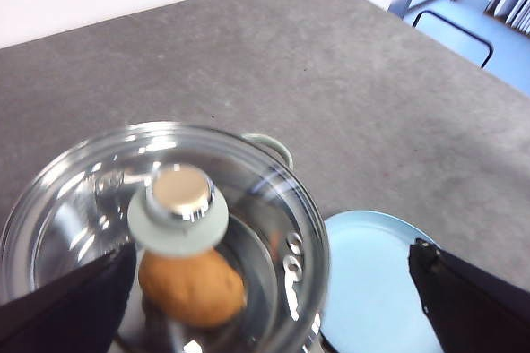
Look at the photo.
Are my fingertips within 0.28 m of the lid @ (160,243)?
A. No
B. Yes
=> B. Yes
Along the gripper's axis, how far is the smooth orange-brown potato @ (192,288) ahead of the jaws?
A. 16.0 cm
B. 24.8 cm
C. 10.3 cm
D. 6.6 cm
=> A. 16.0 cm
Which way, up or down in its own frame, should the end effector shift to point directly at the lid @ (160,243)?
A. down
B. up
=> A. down
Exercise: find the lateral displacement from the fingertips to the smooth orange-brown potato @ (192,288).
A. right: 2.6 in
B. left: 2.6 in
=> B. left: 2.6 in
